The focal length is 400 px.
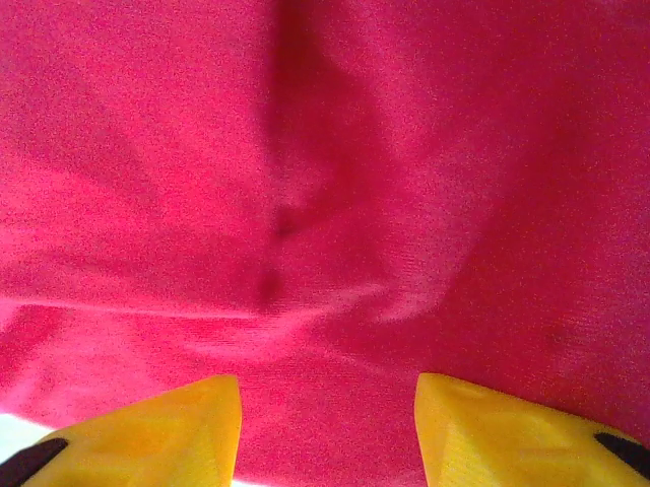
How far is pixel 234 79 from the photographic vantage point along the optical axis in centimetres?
8.2

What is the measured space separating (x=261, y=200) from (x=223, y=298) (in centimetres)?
3.0

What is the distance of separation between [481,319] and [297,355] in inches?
1.92

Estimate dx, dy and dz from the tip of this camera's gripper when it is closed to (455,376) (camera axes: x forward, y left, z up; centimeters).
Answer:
(0.1, -3.0, 0.4)

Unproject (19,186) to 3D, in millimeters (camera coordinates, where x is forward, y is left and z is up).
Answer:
(111, 84, 17)

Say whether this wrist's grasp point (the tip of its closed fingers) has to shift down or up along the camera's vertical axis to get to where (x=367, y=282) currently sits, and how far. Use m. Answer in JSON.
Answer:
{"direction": "up", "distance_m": 0.026}

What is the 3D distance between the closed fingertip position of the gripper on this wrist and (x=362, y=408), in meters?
0.022

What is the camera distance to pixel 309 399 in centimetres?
11.4

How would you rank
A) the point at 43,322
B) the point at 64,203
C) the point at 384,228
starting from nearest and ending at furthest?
1. the point at 384,228
2. the point at 64,203
3. the point at 43,322

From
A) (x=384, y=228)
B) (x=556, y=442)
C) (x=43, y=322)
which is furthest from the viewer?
(x=43, y=322)

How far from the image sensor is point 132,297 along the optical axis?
0.370 ft

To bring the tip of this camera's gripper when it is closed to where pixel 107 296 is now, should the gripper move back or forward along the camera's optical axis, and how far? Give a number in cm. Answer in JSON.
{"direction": "forward", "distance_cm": 2.3}

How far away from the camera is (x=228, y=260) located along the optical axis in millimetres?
102

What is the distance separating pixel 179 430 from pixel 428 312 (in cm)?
5.7

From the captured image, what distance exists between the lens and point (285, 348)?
108 mm

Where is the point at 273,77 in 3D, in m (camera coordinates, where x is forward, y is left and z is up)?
(0.078, 0.009, 0.033)

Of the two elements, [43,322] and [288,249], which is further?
[43,322]

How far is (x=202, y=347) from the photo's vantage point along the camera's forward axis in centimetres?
11.9

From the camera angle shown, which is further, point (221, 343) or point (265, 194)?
point (221, 343)

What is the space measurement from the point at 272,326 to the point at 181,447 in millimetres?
47

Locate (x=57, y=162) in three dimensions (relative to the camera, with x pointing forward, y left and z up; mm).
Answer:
(107, 71, 22)

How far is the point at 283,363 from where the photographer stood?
11.1 cm

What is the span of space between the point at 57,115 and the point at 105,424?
3.06 inches

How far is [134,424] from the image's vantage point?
0.229 ft

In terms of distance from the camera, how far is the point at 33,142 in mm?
105
